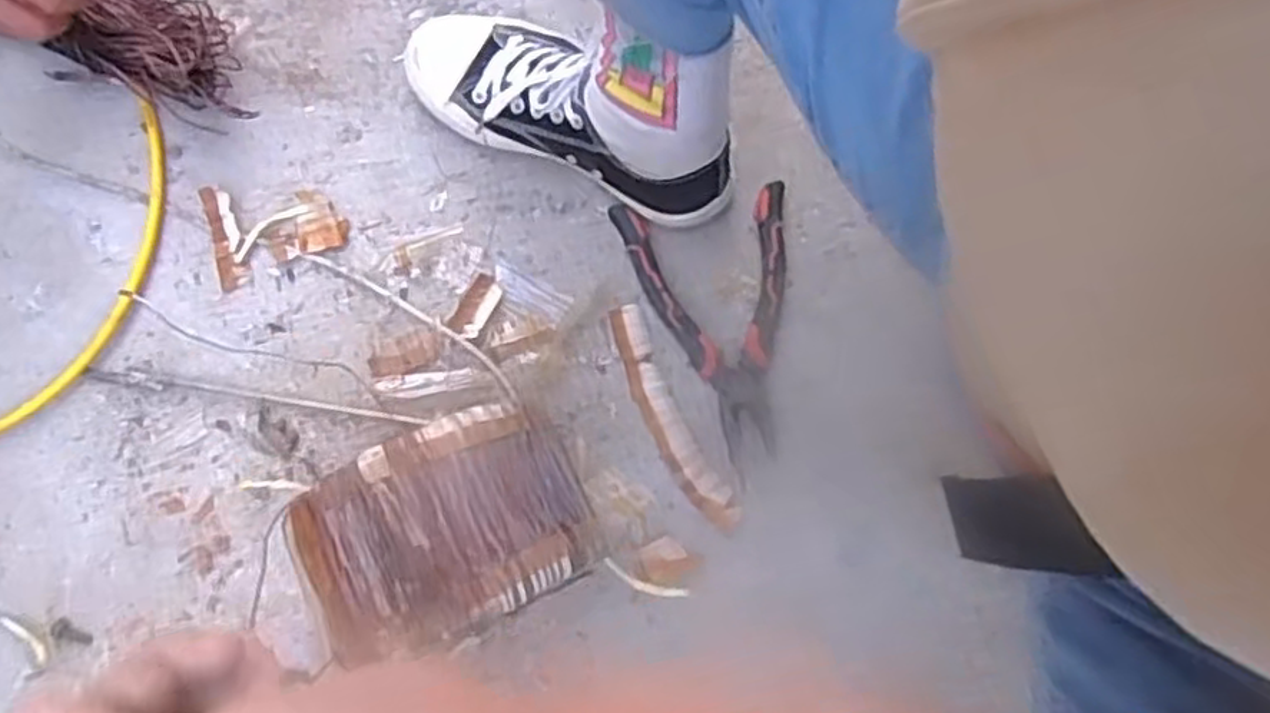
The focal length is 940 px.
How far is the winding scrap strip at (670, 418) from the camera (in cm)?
63.3
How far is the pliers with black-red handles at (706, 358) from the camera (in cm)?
63.8
